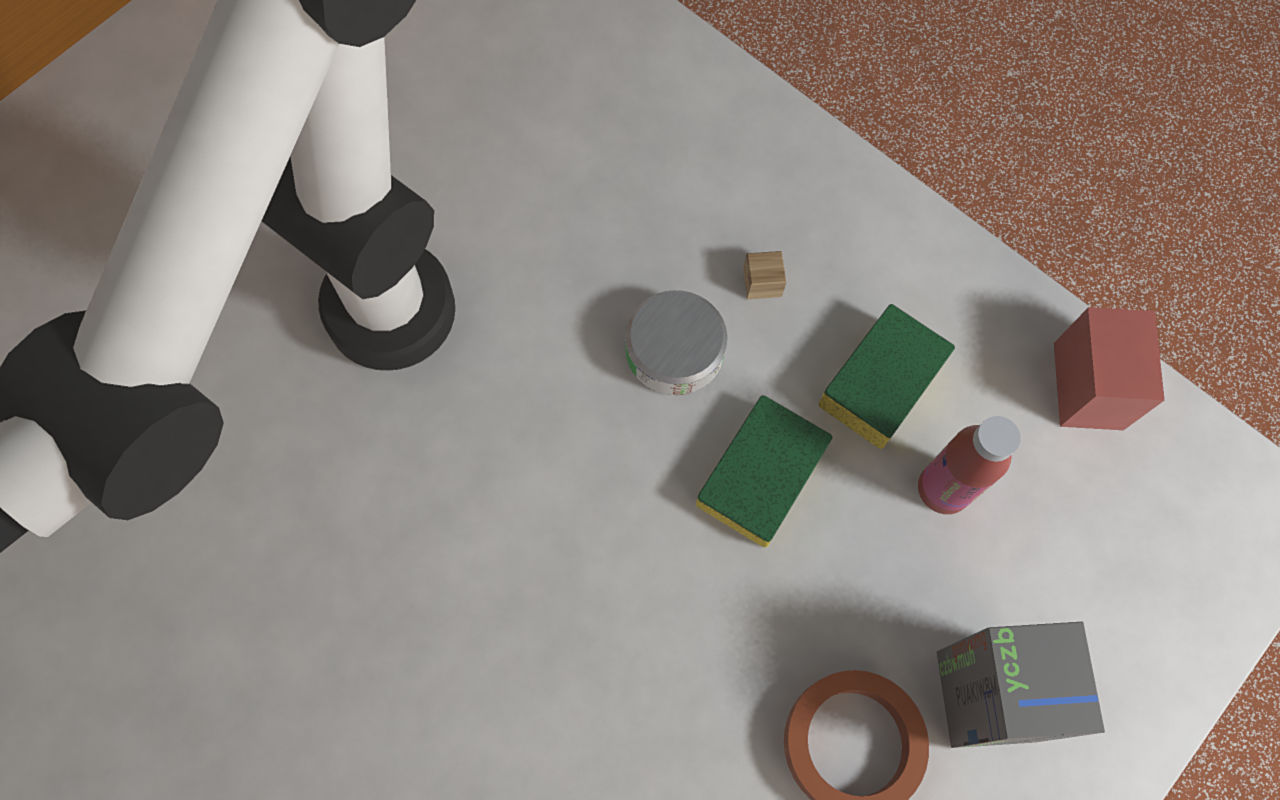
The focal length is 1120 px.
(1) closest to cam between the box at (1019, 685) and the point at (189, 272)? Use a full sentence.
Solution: Measured from the camera, the closer of the box at (1019, 685) and the point at (189, 272) is the point at (189, 272).
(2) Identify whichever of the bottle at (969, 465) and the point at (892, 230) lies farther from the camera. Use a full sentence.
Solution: Of the bottle at (969, 465) and the point at (892, 230), the camera is farther from the point at (892, 230).
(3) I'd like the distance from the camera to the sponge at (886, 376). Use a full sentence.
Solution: In this image, the depth of the sponge at (886, 376) is roughly 92.2 cm.
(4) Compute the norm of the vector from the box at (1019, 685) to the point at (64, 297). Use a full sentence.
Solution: Measured in 3D, the distance from the box at (1019, 685) to the point at (64, 297) is 83.1 cm.
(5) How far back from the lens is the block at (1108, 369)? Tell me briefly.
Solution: The block at (1108, 369) sits 88.7 cm from the camera.
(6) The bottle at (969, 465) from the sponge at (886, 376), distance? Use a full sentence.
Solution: The vector from the bottle at (969, 465) to the sponge at (886, 376) has a length of 12.6 cm.
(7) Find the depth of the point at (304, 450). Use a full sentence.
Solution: As far as I can tell, the point at (304, 450) is 92.9 cm from the camera.
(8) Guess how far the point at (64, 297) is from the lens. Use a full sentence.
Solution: The point at (64, 297) has a depth from the camera of 97.1 cm.
